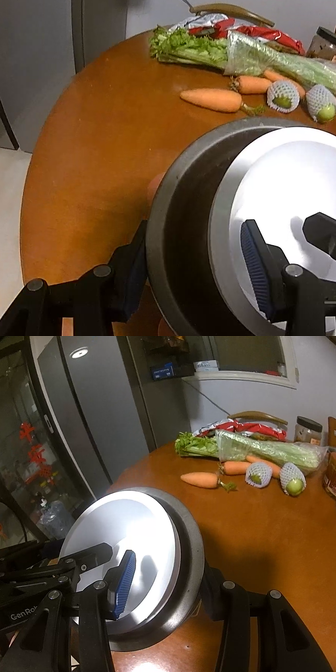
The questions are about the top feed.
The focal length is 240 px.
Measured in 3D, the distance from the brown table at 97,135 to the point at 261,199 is 9 inches.
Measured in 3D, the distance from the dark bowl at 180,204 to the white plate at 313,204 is 3 inches.
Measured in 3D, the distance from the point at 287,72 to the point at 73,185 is 15 inches.
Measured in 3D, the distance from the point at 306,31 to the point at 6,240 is 78 inches.
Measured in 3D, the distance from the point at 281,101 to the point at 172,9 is 44 inches.
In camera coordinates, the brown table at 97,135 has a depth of 11 inches.
